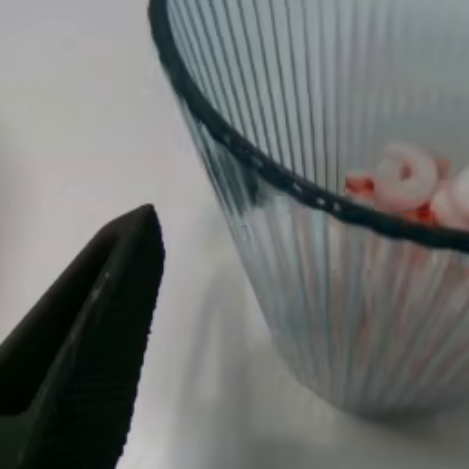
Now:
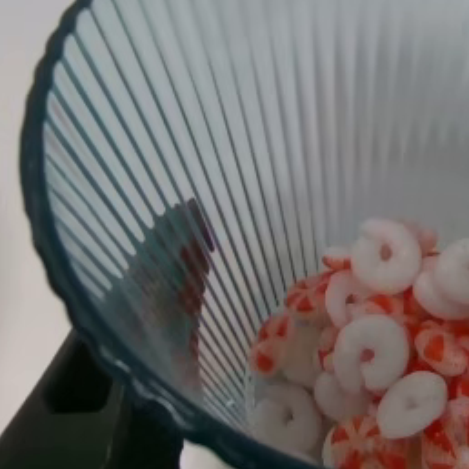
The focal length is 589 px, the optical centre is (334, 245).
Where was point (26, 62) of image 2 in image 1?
[47, 17]
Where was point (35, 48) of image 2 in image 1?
[55, 4]
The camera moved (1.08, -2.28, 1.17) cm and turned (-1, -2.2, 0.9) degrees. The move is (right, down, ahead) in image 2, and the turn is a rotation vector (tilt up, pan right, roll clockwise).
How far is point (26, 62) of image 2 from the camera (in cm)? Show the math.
In image 1: (47, 17)
Lens distortion: small
Corrected for the turn = (47, 17) rotated by (1, 2.2, -0.9) degrees = (69, 14)
Shift in y = 14 - 62 = -48 px
Pixels from centre = 14 - 245 = -231 px
Depth = (focal length · move down - pixels from centre · move ahead) / shift = (589 · (-2.28) - (-231) · 1.17) / (-48) = (-1342.92 - (-270.27)) / (-48) = -1072.65 / (-48) = 22.3 cm
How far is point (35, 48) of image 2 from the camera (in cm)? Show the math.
In image 1: (55, 4)
Lens distortion: small
Corrected for the turn = (55, 4) rotated by (1, 2.2, -0.9) degrees = (77, 0)
Shift in y = 0 - 48 = -48 px
Pixels from centre = 0 - 245 = -245 px
Depth = (focal length · move down - pixels from centre · move ahead) / shift = (589 · (-2.28) - (-245) · 1.17) / (-48) = (-1342.92 - (-286.65)) / (-48) = -1056.27 / (-48) = 22.0 cm
